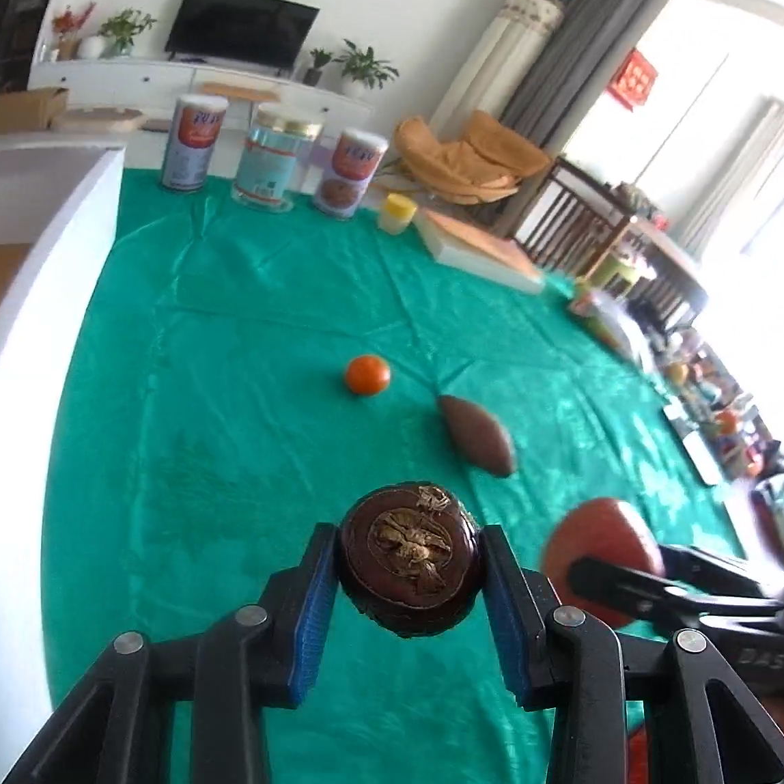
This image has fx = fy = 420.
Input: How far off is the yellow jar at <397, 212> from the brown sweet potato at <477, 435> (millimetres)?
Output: 388mm
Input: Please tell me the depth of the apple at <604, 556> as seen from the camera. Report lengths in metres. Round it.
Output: 0.17m
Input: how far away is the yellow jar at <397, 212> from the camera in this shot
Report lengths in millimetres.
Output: 547mm
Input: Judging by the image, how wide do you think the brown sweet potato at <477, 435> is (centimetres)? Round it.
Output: 4cm
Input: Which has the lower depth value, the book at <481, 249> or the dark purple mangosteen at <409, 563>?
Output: The dark purple mangosteen
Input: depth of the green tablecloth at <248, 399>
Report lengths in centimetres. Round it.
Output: 28cm
